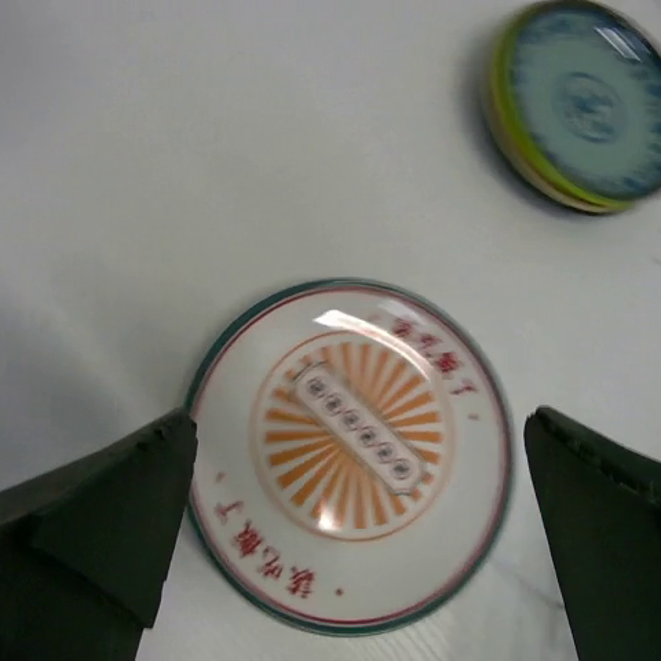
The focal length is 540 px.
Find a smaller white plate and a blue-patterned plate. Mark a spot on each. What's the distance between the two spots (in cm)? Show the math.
Smaller white plate: at (354, 475), depth ≈ 28.7 cm
Blue-patterned plate: at (587, 97), depth ≈ 36.4 cm
Difference across the image ≈ 28.3 cm
Depth difference = 36.4 - 28.7 = 7.7 cm
Straight-line distance = √(difference across the image² + depth difference²) = √(28.3² + 7.7²) = 29.3 cm
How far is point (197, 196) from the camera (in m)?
0.290
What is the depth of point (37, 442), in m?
0.243
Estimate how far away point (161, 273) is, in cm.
27.6
